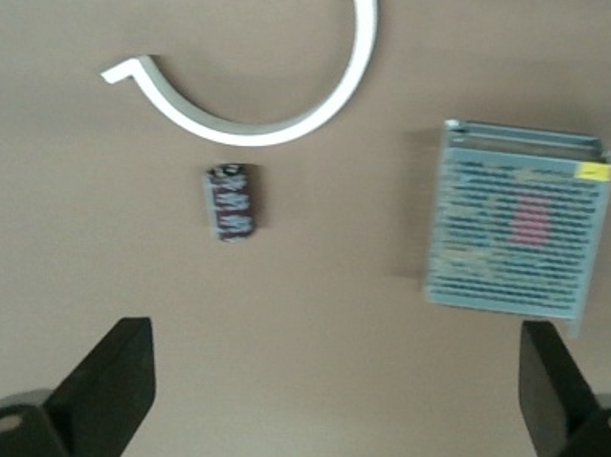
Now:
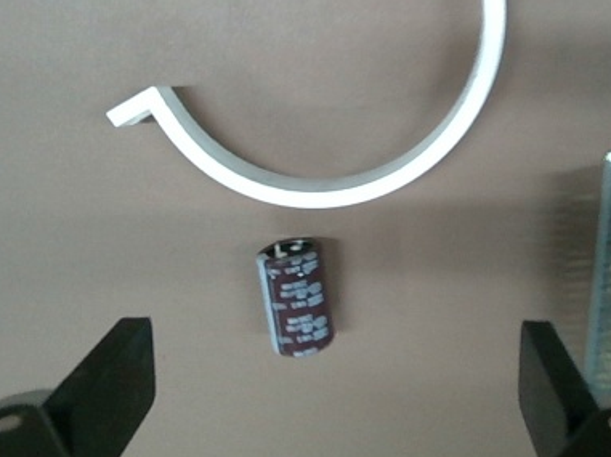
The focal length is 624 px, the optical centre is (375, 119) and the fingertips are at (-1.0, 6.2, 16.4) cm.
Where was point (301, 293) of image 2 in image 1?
[233, 201]
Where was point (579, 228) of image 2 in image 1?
[425, 169]
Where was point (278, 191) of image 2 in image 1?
[220, 133]
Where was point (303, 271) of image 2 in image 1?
[235, 187]
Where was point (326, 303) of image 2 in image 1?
[251, 208]
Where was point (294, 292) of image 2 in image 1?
[228, 200]
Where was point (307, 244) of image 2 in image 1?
[239, 168]
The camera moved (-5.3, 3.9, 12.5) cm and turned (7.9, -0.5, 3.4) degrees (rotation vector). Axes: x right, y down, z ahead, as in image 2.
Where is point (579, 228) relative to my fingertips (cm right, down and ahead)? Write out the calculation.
Same point in image 1: (425, 169)
Lens distortion: small
With the camera's turn undone = (425, 169) rotated by (-7.9, 0.5, -3.4) degrees = (437, 254)
Parallax in x = 437 − 579 = -142 px
Pixels from centre = 437 − 375 = 62 px
Depth = (focal length × move right − pixels from centre × move ahead) / parallax = (624 × (-5.3) − 62 × 12.5) / (-142) = (-3307.2 − 775) / (-142) = -4082.2 / (-142) = 28.7 cm
Right of the camera = (x − centre x) × depth / focal length = (579 − 375) × 28.7 / 624 = 9.4 cm
Down from the camera = (y − centre y) × depth / focal length = (228 − 119) × 28.7 / 624 = 5.0 cm
Offset = (right, down, depth) − fingertips = (9.4, 5.0, 28.7) − (-1.0, 6.2, 16.4) = (10.4, -1.2, 12.3) cm
Between the fingers? no
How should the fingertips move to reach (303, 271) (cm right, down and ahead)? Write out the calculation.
Same point in image 1: (235, 187)
Lens distortion: small
With the camera's turn undone = (235, 187) rotated by (-7.9, 0.5, -3.4) degrees = (244, 284)
Parallax in x = 244 − 303 = -59 px
Pixels from centre = 244 − 375 = -131 px
Depth = (focal length × move right − pixels from centre × move ahead) / parallax = (624 × (-5.3) − (-131) × 12.5) / (-59) = (-3307.2 − (-1637.5)) / (-59) = -1669.7 / (-59) = 28.3 cm
Right of the camera = (x − centre x) × depth / focal length = (303 − 375) × 28.3 / 624 = -3.3 cm
Down from the camera = (y − centre y) × depth / focal length = (271 − 119) × 28.3 / 624 = 6.9 cm
Offset = (right, down, depth) − fingertips = (-3.3, 6.9, 28.3) − (-1.0, 6.2, 16.4) = (-2.3, 0.7, 11.9) cm
Between the fingers? no
